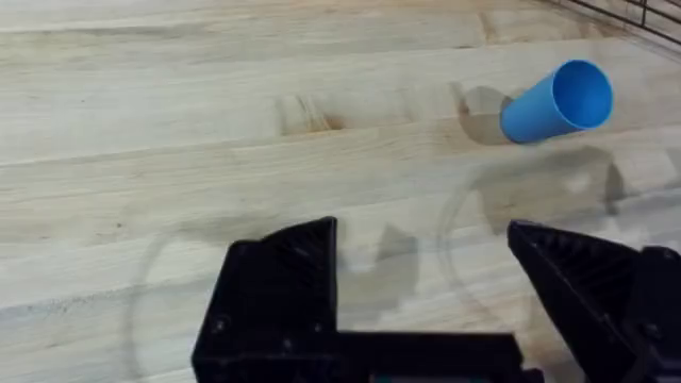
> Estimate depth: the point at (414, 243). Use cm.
46.0
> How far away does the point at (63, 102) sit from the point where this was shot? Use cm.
40.3
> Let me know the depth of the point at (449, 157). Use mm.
481
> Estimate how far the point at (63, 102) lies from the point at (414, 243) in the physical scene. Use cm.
41.1
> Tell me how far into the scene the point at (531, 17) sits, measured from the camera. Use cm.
52.9
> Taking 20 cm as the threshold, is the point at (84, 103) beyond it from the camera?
yes
